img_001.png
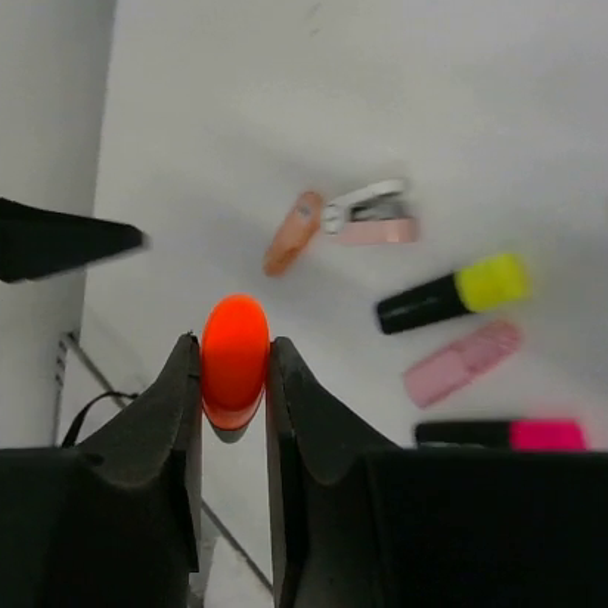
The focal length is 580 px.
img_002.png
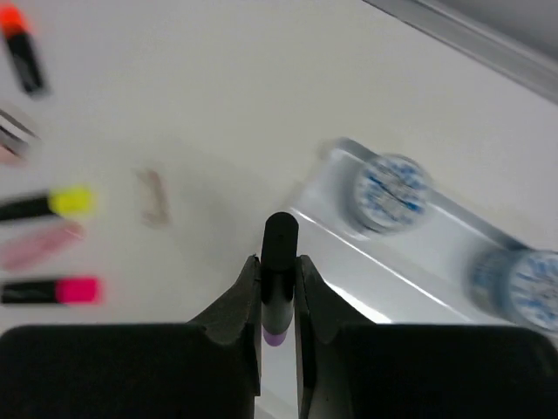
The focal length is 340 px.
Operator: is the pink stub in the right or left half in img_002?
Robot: Left.
